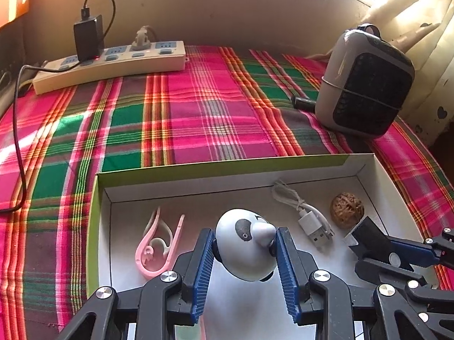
* **estimated width of the white panda-face toy:** 1.1 inches
* **the white panda-face toy observed depth:** 4.4 inches
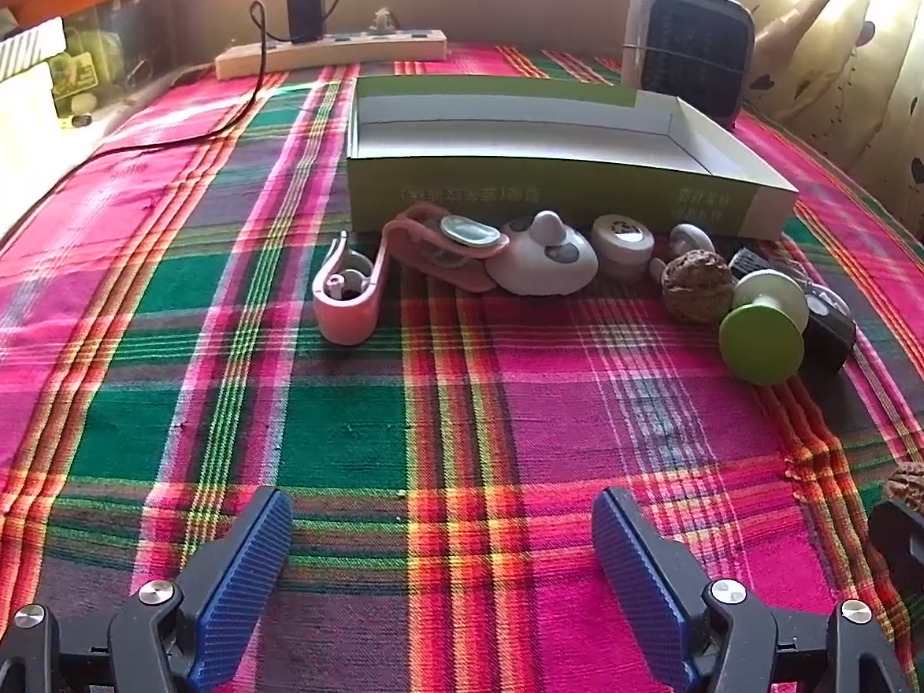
* **estimated width of the pink clip @ column 346, row 283:** 0.9 inches
* **the green-sided white box @ column 591, row 148 observed depth:** 11.1 inches
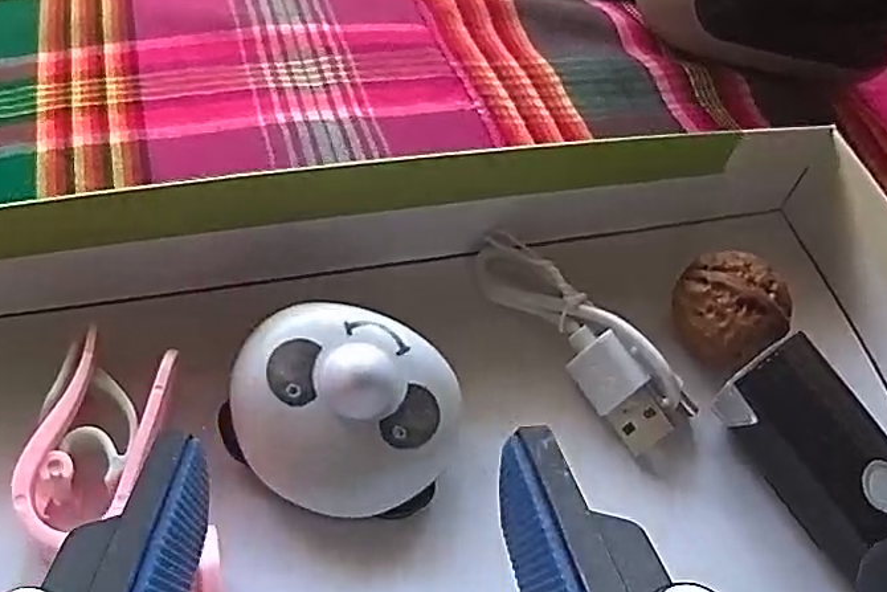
* **estimated width of the round white panda toy:** 1.7 inches
* **the round white panda toy observed depth:** 5.8 inches
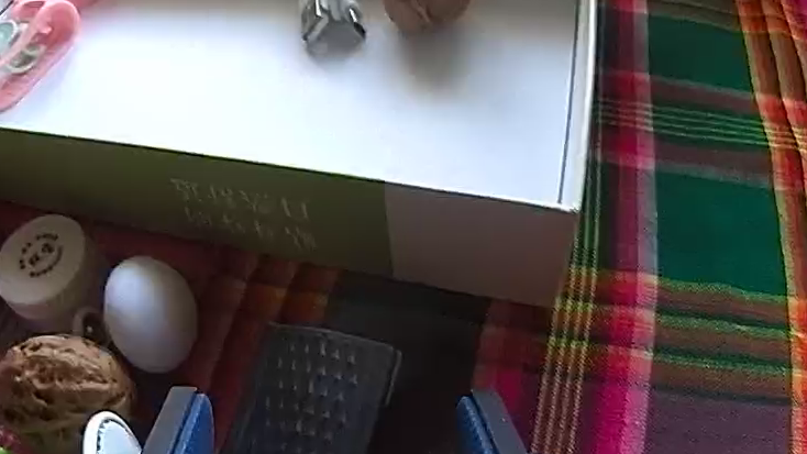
* **estimated width of the white egg @ column 152, row 310:** 0.8 inches
* **the walnut @ column 54, row 384 observed depth:** 4.9 inches
